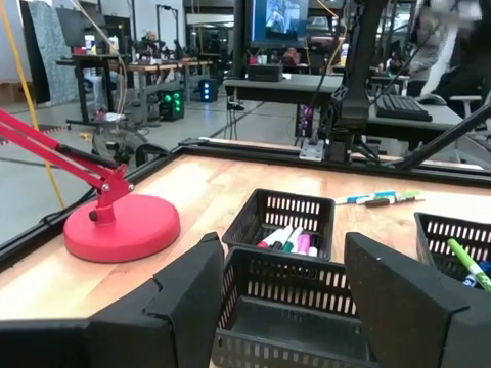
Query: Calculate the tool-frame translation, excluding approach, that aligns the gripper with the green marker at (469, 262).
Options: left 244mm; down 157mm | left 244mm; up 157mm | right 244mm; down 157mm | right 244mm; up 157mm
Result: right 244mm; down 157mm
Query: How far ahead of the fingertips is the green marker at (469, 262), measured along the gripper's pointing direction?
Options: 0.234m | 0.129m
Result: 0.234m
